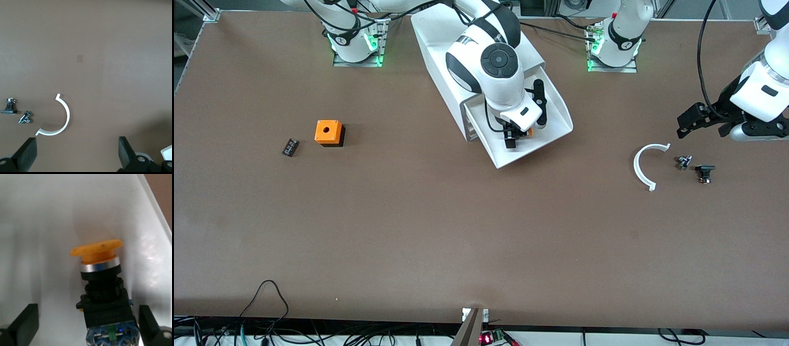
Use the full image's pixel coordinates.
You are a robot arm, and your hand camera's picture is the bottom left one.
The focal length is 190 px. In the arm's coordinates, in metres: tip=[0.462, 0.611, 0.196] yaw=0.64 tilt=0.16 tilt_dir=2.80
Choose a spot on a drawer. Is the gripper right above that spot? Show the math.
Drawer: pixel (20, 223)
Going straight down, the gripper lands at: (90, 310)
Gap right in the picture ≈ -0.058 m
Gap up in the picture ≈ 0.077 m
Picture right, in the arm's axes = (cos(yaw), sin(yaw)) = (cos(0.64), sin(0.64)) = (0.802, 0.597)
Picture up, in the arm's axes = (-sin(yaw), cos(yaw)) = (-0.597, 0.802)
Move = gap right * picture right + gap up * picture up = -0.058 * (0.802, 0.597) + 0.077 * (-0.597, 0.802) = (-0.092, 0.027) m
New position = tip + move = (0.462, 0.611) + (-0.092, 0.027) = (0.370, 0.638) m
Length of the move = sqrt((-0.092)^2 + 0.027^2) = 0.096 m
Lined up (within 0.02 m)? 0.096 >= 0.02, so no
